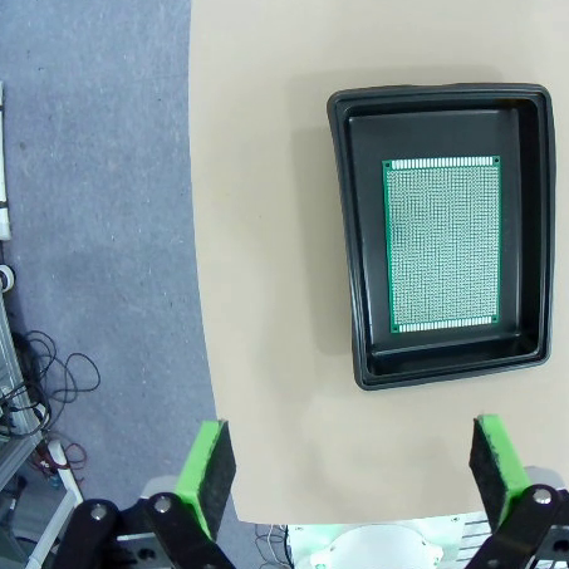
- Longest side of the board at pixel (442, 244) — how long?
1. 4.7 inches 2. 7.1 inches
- 1.
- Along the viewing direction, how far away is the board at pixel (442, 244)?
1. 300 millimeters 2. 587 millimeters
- 1.
